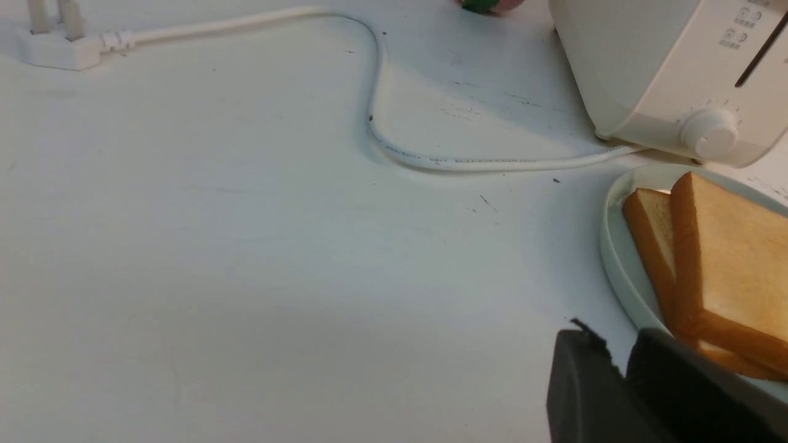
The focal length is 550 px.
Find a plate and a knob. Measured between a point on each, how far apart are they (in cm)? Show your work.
Plate: pixel (655, 176), depth ≈ 34.5 cm
Knob: pixel (710, 133), depth ≈ 35.1 cm
Difference in the image plane ≈ 4.7 cm
Depth difference = 35.1 − 34.5 = 0.6 cm
Total distance = √(difference in the image plane² + depth difference²) = √(4.7² + 0.6²) = 4.7 cm
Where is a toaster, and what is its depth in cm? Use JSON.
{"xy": [679, 60], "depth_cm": 33.3}
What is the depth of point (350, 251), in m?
0.252
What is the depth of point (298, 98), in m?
0.322
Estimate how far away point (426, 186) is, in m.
0.303
